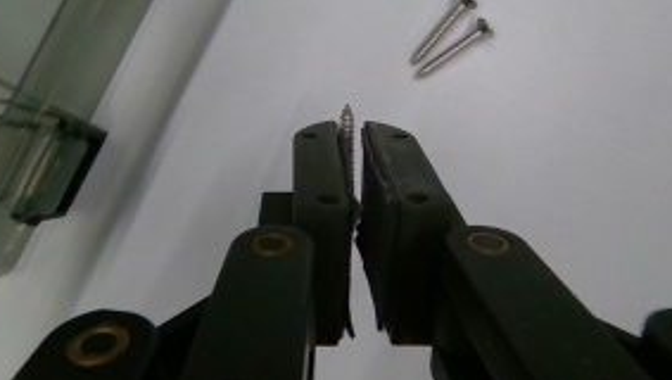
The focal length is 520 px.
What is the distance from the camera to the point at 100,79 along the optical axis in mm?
141

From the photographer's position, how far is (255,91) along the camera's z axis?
0.15 m

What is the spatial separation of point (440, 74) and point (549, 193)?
0.154 feet

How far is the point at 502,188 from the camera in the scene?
15.2cm

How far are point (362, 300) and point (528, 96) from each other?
77 mm

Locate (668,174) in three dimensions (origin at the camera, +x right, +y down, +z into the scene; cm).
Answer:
(9.7, -0.5, 15.3)

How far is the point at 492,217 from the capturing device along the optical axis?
152 millimetres

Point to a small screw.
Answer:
[347, 136]

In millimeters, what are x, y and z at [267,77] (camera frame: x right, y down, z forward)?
(-20, -33, 149)

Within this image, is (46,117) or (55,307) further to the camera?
(55,307)

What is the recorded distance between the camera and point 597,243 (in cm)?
15.3

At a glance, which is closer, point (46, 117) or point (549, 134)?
point (46, 117)

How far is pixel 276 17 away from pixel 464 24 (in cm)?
5.5

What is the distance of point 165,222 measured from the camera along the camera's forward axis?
5.86 inches

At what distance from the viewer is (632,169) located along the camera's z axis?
6.02 inches

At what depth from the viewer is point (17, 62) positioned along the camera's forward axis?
146 mm

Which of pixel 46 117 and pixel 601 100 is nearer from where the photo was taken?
pixel 46 117

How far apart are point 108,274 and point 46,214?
3.0cm
